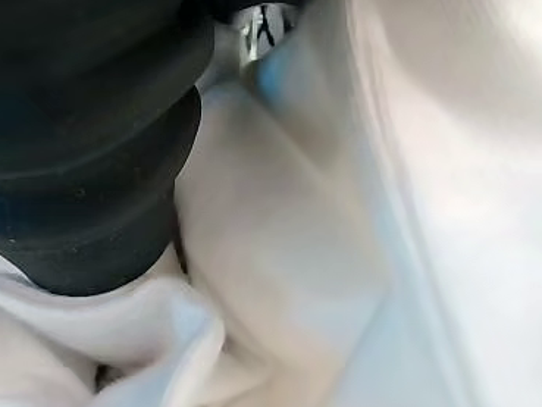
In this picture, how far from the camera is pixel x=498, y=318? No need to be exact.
9 centimetres

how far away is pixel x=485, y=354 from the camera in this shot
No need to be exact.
8 centimetres

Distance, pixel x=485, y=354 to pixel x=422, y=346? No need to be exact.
1 centimetre

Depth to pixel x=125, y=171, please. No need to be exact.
7 centimetres

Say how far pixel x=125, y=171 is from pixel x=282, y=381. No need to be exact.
5 centimetres

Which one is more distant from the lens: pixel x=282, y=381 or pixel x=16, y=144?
pixel x=282, y=381

